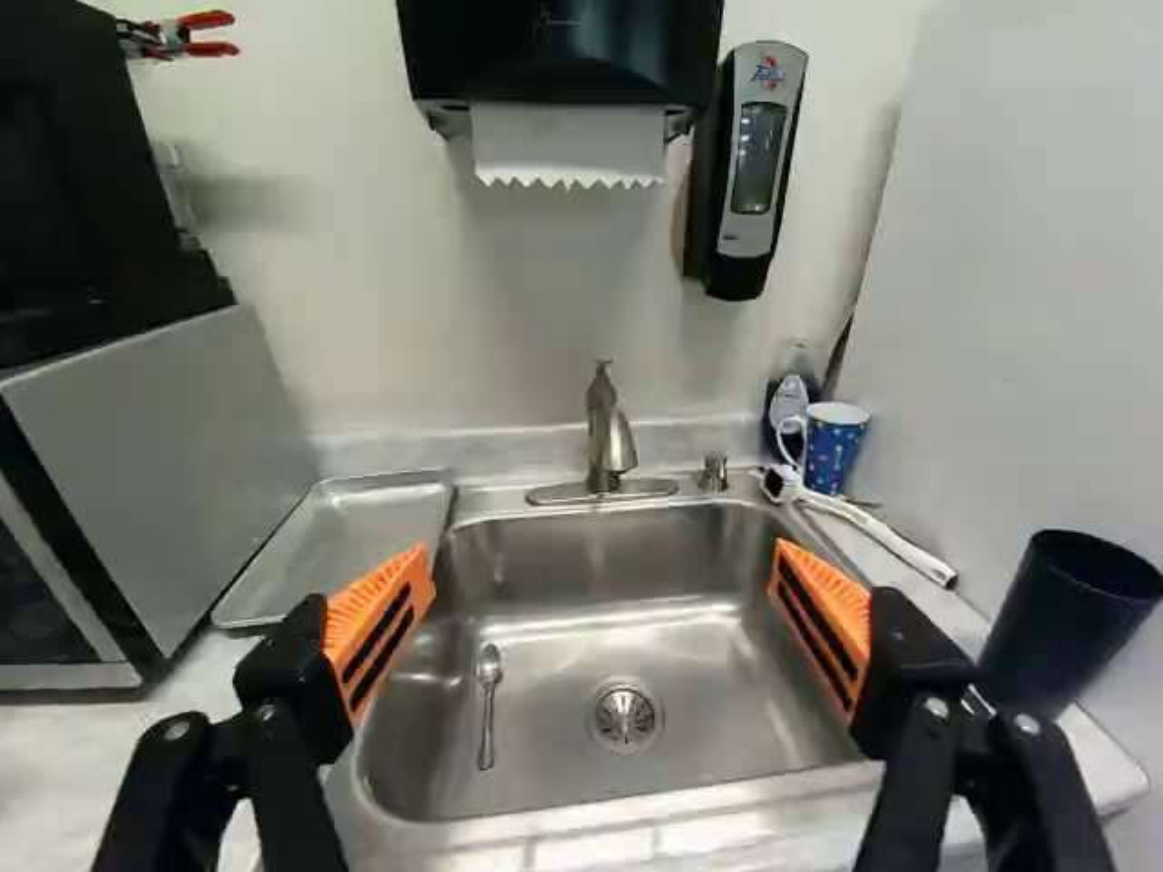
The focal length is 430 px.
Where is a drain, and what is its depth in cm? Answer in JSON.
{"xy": [626, 720], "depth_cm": 61.9}
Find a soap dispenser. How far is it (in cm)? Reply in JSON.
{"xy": [753, 162], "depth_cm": 55.4}
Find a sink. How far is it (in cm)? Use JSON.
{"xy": [698, 591], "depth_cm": 77.0}
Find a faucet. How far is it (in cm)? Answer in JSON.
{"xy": [607, 445], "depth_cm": 49.9}
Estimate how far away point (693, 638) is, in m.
0.723
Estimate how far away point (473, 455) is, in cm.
77.1
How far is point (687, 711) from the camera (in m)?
0.624
